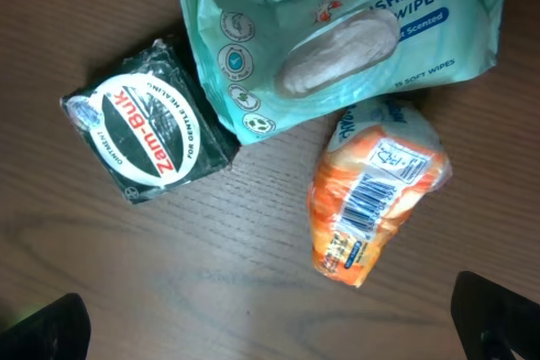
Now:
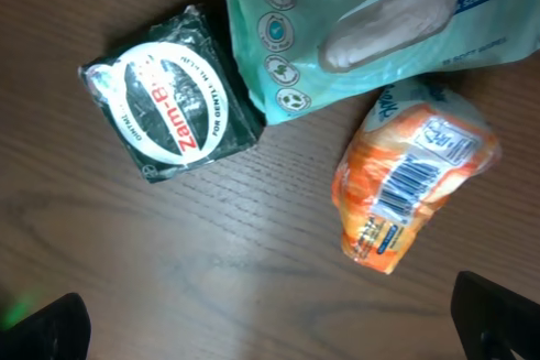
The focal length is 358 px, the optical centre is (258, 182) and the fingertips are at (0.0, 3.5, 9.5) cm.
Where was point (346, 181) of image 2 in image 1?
[313, 199]
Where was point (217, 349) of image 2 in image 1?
[212, 359]
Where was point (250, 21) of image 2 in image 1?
[211, 53]
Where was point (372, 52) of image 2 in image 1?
[327, 78]
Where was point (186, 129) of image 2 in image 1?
[163, 152]
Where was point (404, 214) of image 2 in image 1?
[367, 230]
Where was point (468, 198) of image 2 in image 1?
[442, 208]
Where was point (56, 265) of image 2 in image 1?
[54, 282]
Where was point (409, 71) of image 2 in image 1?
[364, 93]
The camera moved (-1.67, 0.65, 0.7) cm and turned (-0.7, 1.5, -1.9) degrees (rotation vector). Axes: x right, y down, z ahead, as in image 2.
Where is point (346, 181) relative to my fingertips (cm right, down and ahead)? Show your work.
Match in image 1: (313, 199)
Lens distortion: small
Corrected for the turn = (313, 199) rotated by (0.7, -1.5, 1.9) degrees = (303, 196)
Parallax in x = 303 - 346 = -43 px
Pixels from centre = 303 - 258 = 45 px
Depth = (focal length × move right - pixels from centre × move ahead) / parallax = (358 × (-1.67) - 45 × 0.7) / (-43) = (-597.86 - 31.5) / (-43) = -629.36 / (-43) = 14.6 cm
Right of the camera = (x - centre x) × depth / focal length = (346 - 258) × 14.6 / 358 = 3.6 cm
Down from the camera = (y - centre y) × depth / focal length = (181 - 182) × 14.6 / 358 = 0.0 cm
From the fingertips = (right, down, depth) - fingertips = (3.6, 0.0, 14.6) - (0.0, 3.5, 9.5) = (3.6, -3.5, 5.1) cm
Between the fingers? no
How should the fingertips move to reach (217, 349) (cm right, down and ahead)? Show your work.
Match in image 1: (212, 359)
Lens distortion: small
Corrected for the turn = (212, 359) rotated by (0.7, -1.5, 1.9) degrees = (197, 353)
Parallax in x = 197 - 217 = -20 px
Pixels from centre = 197 - 258 = -61 px
Depth = (focal length × move right - pixels from centre × move ahead) / parallax = (358 × (-1.67) - (-61) × 0.7) / (-20) = (-597.86 - (-42.7)) / (-20) = -555.16 / (-20) = 27.8 cm
Right of the camera = (x - centre x) × depth / focal length = (217 - 258) × 27.8 / 358 = -3.2 cm
Down from the camera = (y - centre y) × depth / focal length = (349 - 182) × 27.8 / 358 = 13.0 cm
From the fingertips = (right, down, depth) - fingertips = (-3.2, 13.0, 27.8) - (0.0, 3.5, 9.5) = (-3.2, 9.5, 18.3) cm
Between the fingers? no
